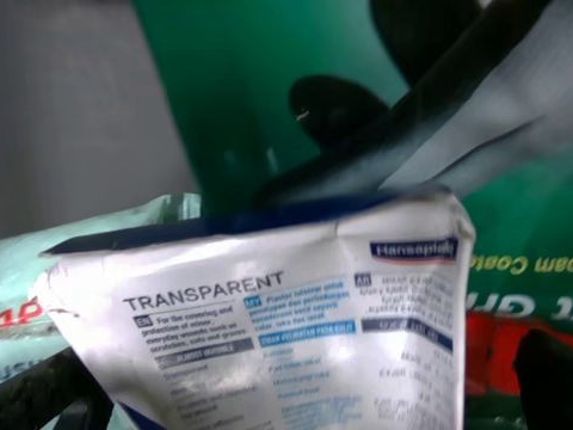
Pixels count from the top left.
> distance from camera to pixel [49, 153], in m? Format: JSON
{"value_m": 0.116}
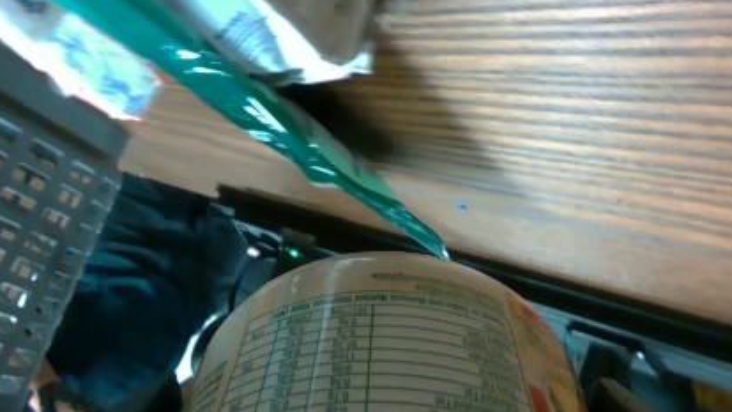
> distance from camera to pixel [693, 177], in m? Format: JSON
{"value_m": 0.166}
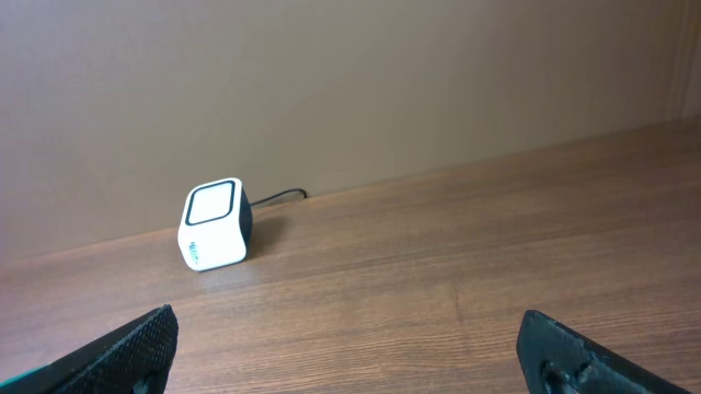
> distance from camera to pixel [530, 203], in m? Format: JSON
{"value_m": 0.462}
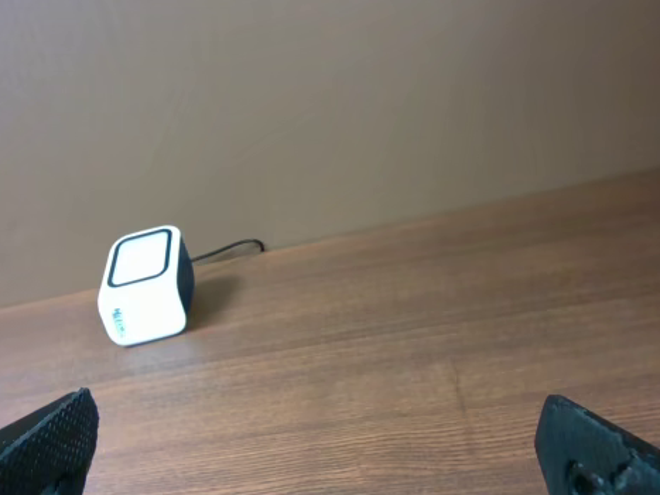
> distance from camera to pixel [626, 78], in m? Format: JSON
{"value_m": 0.548}
